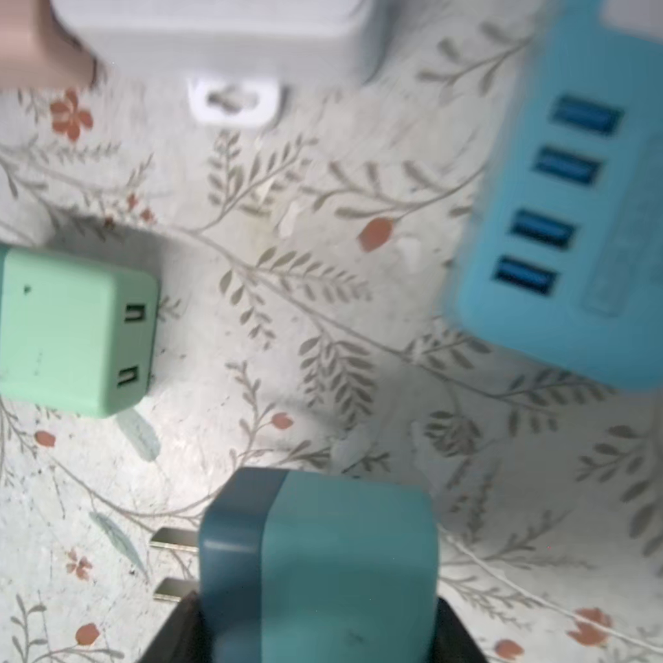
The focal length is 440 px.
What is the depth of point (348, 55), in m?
0.103
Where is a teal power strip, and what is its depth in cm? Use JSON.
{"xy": [647, 130], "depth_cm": 8.6}
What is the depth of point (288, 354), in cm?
13.6
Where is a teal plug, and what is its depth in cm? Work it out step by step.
Location: (319, 548)
Edges: (200, 579), (437, 609)
Size in the image = √((437 − 200)² + (609 − 579)²) = 239 px
Actual size ≈ 4.5 cm
Depth = focal length × actual size ÷ size in the image = 440 × 4.5 ÷ 239 = 8.3 cm
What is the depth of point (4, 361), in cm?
12.3
